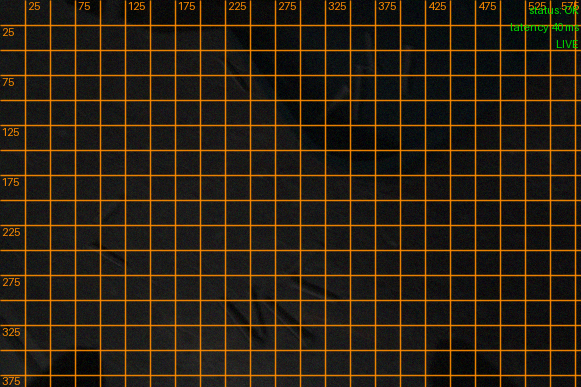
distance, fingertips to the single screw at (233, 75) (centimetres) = 27.4
